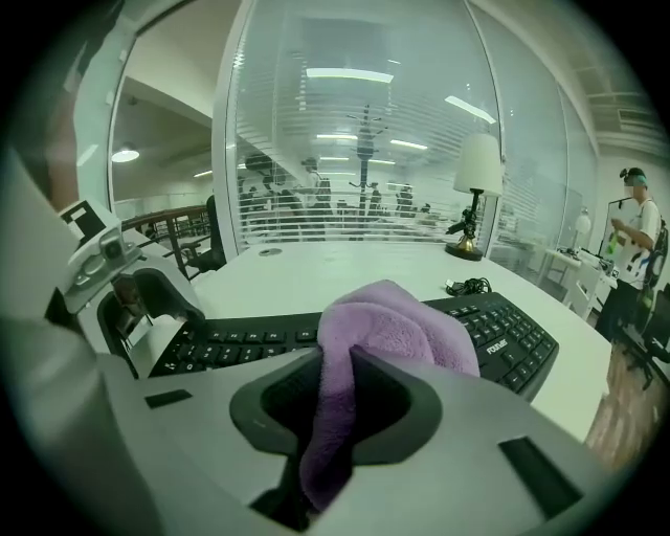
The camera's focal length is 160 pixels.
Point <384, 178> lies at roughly 0.473 m from the camera.
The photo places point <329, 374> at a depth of 0.095 m.
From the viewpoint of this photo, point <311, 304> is 0.219 m away.
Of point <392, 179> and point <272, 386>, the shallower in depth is point <272, 386>.
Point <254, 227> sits 0.505 m from the camera.
